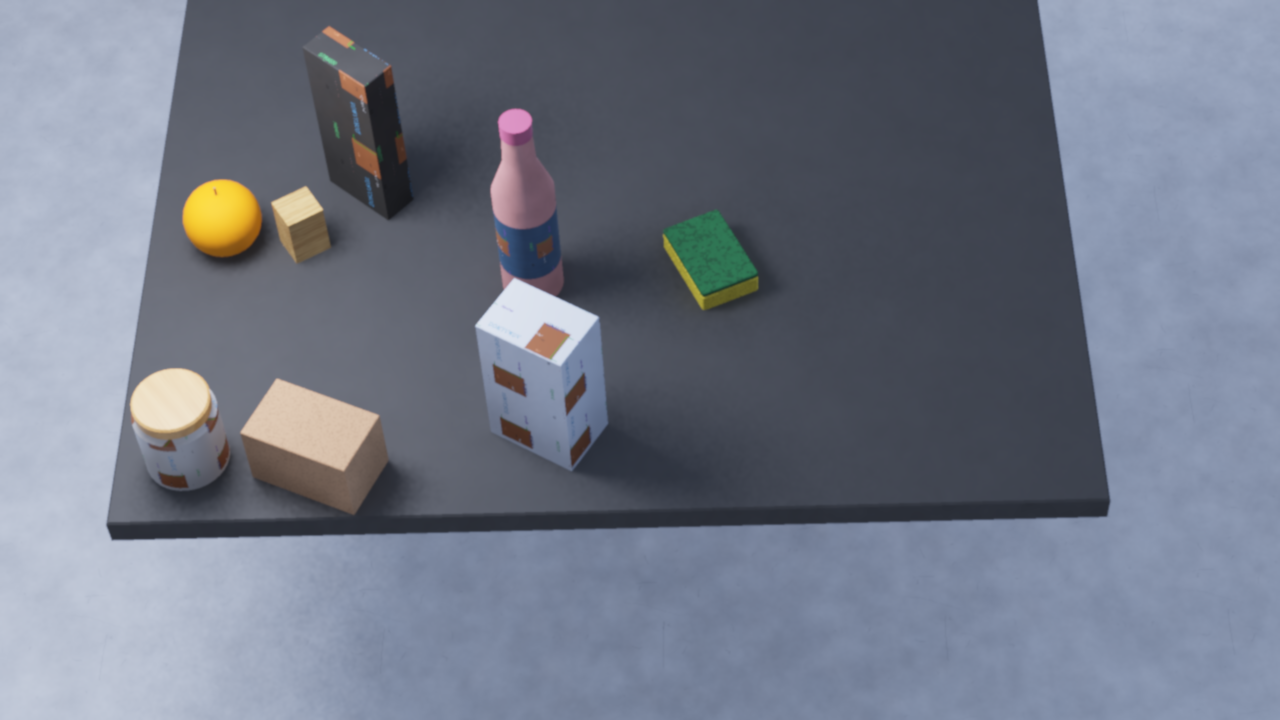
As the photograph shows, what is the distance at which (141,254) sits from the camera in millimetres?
3329

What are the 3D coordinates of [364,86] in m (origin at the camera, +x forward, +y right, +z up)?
(2.322, -0.261, 0.259)

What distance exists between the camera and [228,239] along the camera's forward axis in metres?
2.410

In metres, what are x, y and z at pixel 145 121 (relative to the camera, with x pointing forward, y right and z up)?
(3.480, -0.702, 0.338)

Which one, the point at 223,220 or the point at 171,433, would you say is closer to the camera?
the point at 171,433

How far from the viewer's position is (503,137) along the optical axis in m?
2.240

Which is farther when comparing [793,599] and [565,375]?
[793,599]

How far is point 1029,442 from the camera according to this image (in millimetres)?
2280

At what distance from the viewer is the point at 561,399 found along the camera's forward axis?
7.194 feet

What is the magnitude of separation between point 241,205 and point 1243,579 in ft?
4.295

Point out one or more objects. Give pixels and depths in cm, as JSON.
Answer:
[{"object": "bottle", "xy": [525, 210], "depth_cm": 229.2}]

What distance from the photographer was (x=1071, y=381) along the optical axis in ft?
7.616

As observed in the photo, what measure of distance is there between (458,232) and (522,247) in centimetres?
14.9

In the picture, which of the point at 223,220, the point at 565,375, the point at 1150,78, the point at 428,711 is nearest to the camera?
the point at 565,375

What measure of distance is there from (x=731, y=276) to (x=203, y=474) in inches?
21.20

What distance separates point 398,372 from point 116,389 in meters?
0.946

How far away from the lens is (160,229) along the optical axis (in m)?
2.480

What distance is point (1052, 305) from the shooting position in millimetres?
2378
